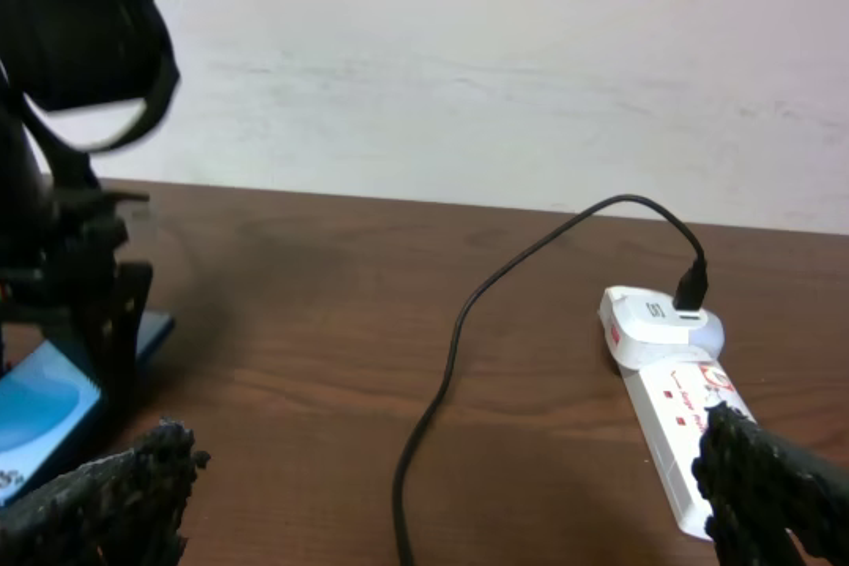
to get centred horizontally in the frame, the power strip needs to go left.
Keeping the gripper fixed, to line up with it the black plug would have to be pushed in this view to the left.
